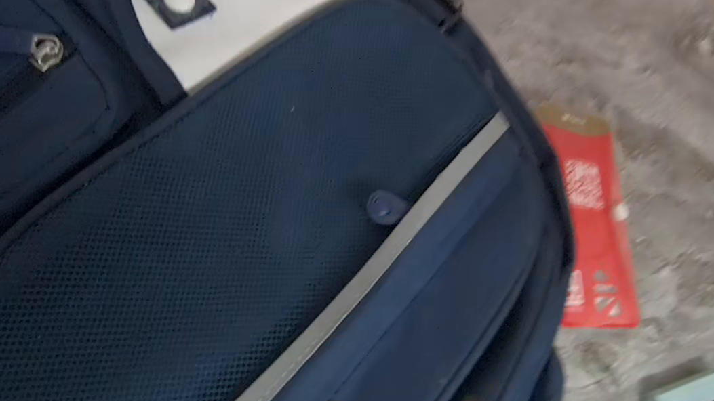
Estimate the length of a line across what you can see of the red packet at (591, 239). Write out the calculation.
True span ≈ 16.0 cm
Edge pixels: (575, 114), (603, 326)
Span in pixels = √((603 − 575)² + (326 − 114)²) = 214 px
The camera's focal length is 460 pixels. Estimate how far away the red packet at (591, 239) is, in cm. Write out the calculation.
Depth = focal length × true span / span in pixels = 460 × 16.0 / 214 = 34.4 cm
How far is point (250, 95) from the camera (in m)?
0.19
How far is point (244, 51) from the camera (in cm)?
21.3
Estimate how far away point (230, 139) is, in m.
0.19
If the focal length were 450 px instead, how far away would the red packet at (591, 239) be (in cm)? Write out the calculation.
Depth = focal length × true span / span in pixels = 450 × 16.0 / 214 = 33.6 cm
